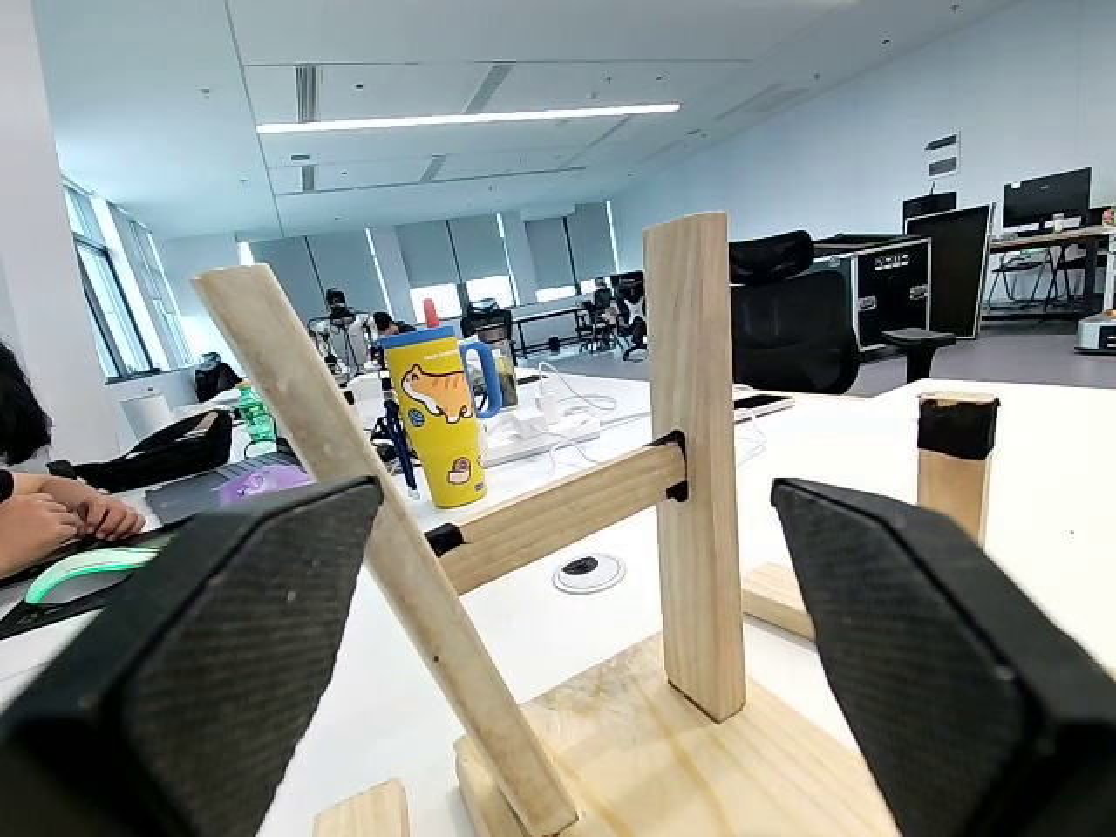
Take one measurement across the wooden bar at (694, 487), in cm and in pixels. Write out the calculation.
Real span ≈ 20.8 cm
Opposite edges: (684, 218), (704, 711)
Span in pixels = √((704 - 684)² + (711 - 218)²) = 493 px
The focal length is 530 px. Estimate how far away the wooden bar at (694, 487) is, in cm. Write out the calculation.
Depth = focal length · real span / span in pixels = 530 · 20.8 / 493 = 22.4 cm
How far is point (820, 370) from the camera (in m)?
1.51
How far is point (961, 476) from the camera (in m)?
0.23
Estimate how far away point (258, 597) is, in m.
0.06
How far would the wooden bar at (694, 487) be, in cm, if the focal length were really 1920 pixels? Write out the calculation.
Depth = focal length · real span / span in pixels = 1920 · 20.8 / 493 = 81.0 cm
